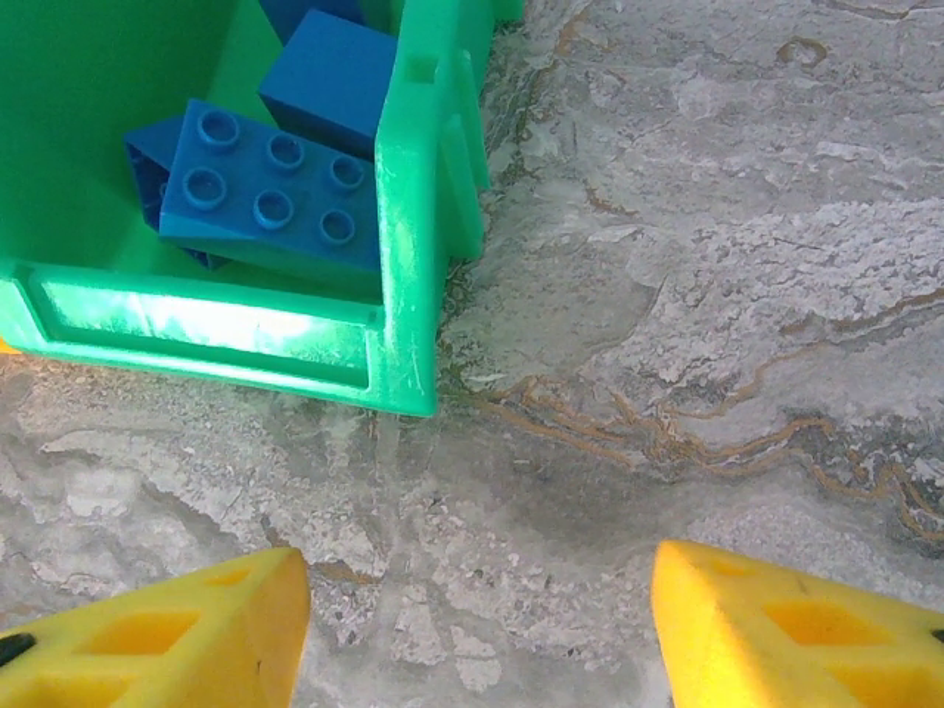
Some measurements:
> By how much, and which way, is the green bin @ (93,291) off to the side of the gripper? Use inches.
left by 3.7 inches
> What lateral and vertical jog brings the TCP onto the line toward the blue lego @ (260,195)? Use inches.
left by 2.1 inches and up by 1.9 inches
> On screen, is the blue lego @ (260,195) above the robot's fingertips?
yes
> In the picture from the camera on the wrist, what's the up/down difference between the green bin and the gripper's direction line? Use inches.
up by 1.0 inches
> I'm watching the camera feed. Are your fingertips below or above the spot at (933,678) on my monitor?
above
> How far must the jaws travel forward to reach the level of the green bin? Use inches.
2.6 inches
